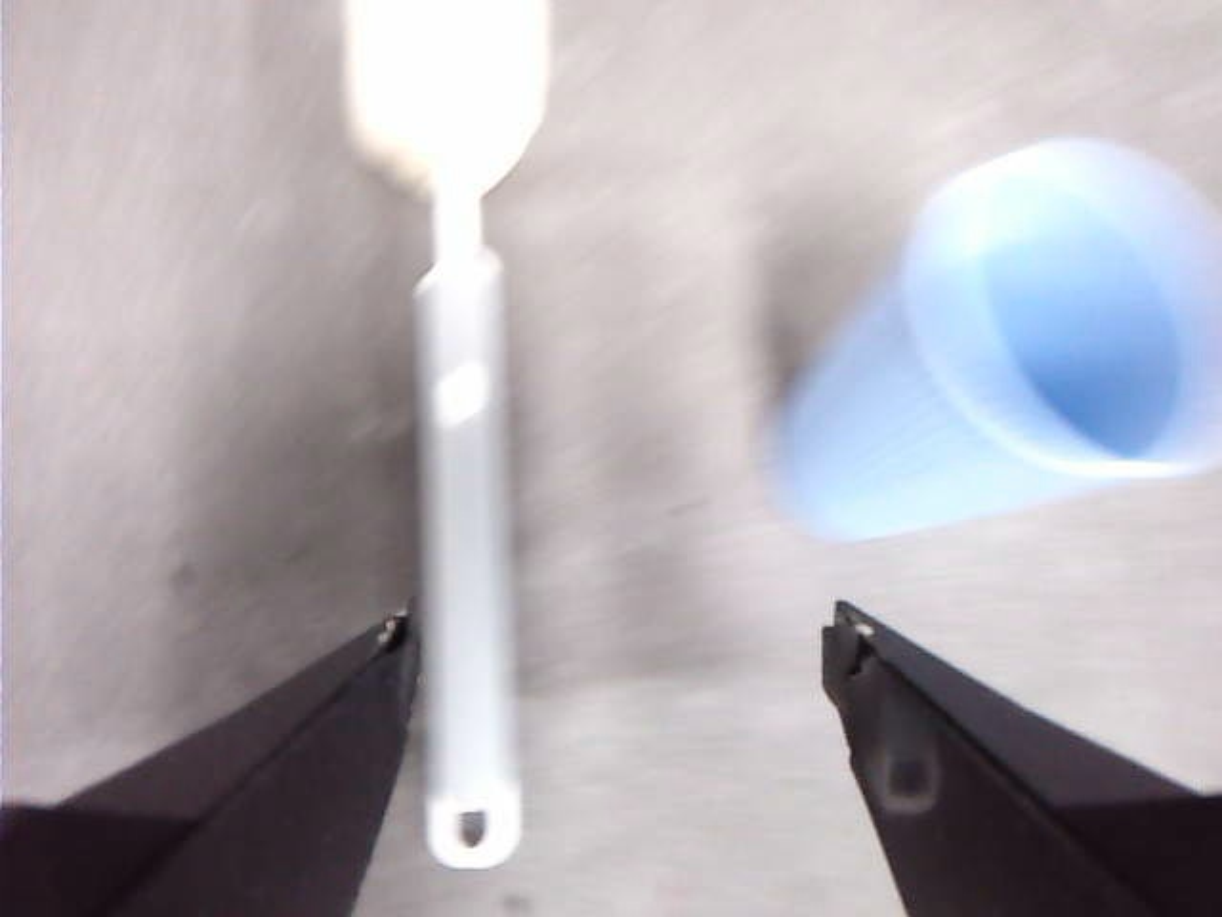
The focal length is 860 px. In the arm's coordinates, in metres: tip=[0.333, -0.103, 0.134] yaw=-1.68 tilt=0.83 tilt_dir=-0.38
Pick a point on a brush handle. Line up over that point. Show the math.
Brush handle: pixel (463, 575)
Going straight down, the gripper lands at: (505, 733)
Offset right in the picture ≈ -0.016 m
Offset up in the picture ≈ 0.038 m
Picture right, in the arm's axes = (cos(yaw), sin(yaw)) = (cos(-1.68), sin(-1.68)) = (-0.109, -0.994)
Picture up, in the arm's axes = (-sin(yaw), cos(yaw)) = (0.994, -0.109)
Move = offset right × picture right + offset up × picture up = -0.016 × (-0.109, -0.994) + 0.038 × (0.994, -0.109) = (0.040, 0.012) m
Goal = tip + move = (0.333, -0.103) + (0.040, 0.012) = (0.373, -0.091) m
Length of the move = √(0.040² + 0.012²) = 0.042 m
Lined up before the move (within 0.02 m)? 0.042 ≥ 0.02, so no
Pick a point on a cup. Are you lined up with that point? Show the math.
Cup: pixel (1012, 365)
Going straight down, the gripper lands at: (505, 733)
Offset right in the picture ≈ 0.140 m
Offset up in the picture ≈ 0.105 m
Picture right, in the arm's axes = (cos(yaw), sin(yaw)) = (cos(-1.68), sin(-1.68)) = (-0.109, -0.994)
Picture up, in the arm's axes = (-sin(yaw), cos(yaw)) = (0.994, -0.109)
Move = offset right × picture right + offset up × picture up = 0.140 × (-0.109, -0.994) + 0.105 × (0.994, -0.109) = (0.089, -0.151) m
Goal = tip + move = (0.333, -0.103) + (0.089, -0.151) = (0.422, -0.254) m
Length of the move = √(0.089² + (-0.151)²) = 0.175 m
Lined up (within 0.02 m)? 0.175 ≥ 0.02, so no
